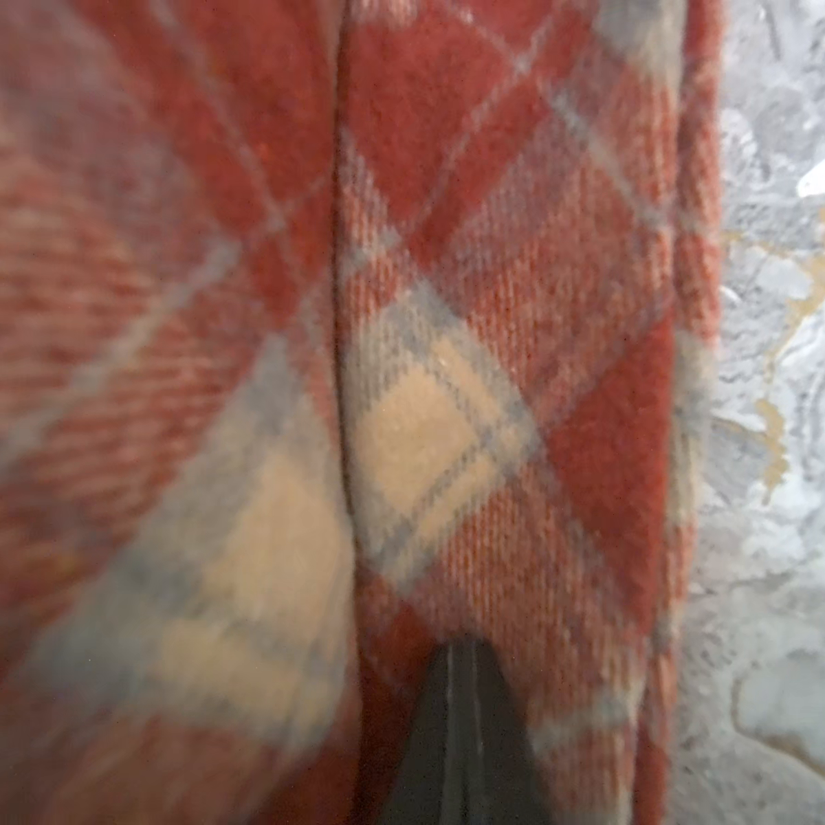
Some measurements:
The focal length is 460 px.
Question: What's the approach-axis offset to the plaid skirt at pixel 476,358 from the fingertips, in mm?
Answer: It's 18 mm.

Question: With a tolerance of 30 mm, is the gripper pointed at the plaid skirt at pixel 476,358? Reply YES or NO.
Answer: NO

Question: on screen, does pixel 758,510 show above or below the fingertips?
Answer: Pixel 758,510 appears above the fingertips in the picture.

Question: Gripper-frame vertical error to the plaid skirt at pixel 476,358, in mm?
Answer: You'd move 57 mm up.

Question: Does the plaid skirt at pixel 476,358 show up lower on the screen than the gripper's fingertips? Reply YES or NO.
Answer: NO.

